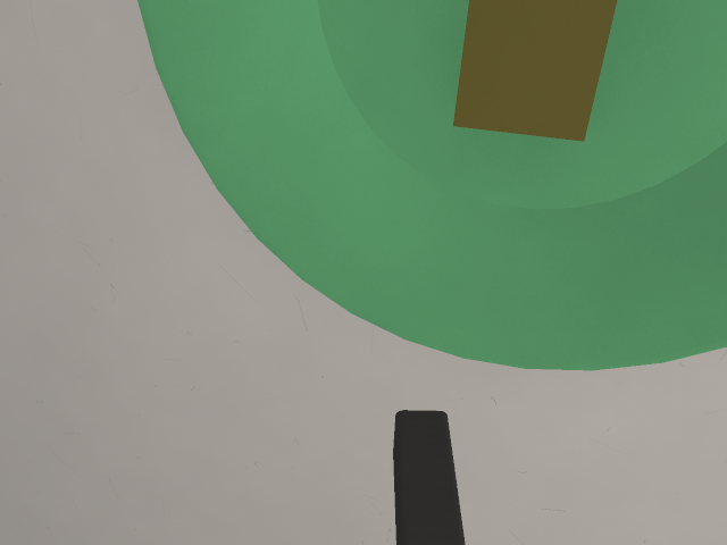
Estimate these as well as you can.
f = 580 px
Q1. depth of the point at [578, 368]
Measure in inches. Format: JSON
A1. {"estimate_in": 7.7}

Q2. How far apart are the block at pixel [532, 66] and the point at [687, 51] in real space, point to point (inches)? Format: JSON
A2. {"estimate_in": 1.9}

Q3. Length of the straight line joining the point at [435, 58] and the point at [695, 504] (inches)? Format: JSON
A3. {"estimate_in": 7.9}

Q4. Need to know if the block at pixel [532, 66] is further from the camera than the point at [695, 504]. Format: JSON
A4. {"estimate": false}

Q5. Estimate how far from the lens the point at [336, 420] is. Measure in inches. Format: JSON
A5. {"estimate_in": 10.3}

